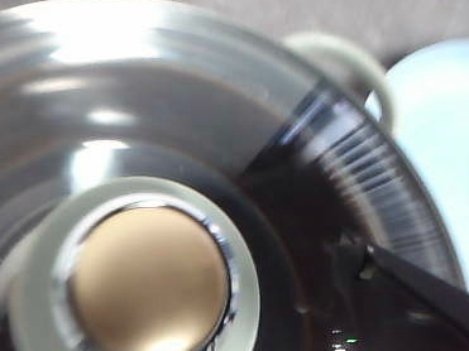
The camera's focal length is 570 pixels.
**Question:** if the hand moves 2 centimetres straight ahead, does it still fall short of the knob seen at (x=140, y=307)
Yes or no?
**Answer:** no

